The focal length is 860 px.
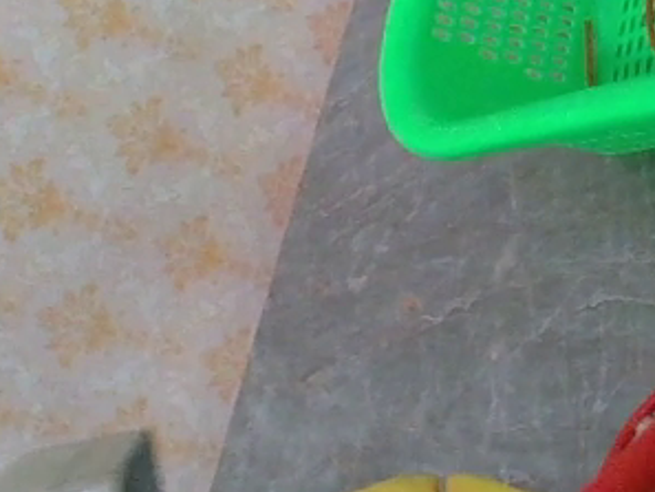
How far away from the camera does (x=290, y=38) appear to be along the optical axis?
70.7cm

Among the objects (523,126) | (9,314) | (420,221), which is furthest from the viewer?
(9,314)

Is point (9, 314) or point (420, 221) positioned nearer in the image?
point (420, 221)

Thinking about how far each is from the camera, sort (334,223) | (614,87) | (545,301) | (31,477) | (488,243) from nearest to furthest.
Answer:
(31,477), (614,87), (545,301), (488,243), (334,223)

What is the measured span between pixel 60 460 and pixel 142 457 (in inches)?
0.58

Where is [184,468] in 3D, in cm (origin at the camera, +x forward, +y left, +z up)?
(67.6, 10.5, -16.6)

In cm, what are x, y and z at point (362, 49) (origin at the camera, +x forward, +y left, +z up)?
(60.8, -2.6, 13.9)

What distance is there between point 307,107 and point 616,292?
417 mm

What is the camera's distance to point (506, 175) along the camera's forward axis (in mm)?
430

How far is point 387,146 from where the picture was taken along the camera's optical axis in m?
0.538

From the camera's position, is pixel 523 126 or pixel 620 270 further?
pixel 620 270

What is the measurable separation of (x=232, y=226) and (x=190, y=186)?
4.5 cm

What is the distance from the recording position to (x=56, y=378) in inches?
24.80

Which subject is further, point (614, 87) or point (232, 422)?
point (232, 422)

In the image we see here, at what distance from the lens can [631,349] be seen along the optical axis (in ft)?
1.085

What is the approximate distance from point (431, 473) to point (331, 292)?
0.157m

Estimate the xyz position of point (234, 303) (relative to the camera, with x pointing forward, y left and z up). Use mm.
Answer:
(692, 70, -44)

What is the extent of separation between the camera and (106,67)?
0.639 m

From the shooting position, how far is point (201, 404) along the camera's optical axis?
0.681 metres

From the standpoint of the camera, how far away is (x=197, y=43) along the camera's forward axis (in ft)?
2.198

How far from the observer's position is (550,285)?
1.248 ft

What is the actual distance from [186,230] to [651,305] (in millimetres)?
416

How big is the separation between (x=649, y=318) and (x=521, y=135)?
0.105 m
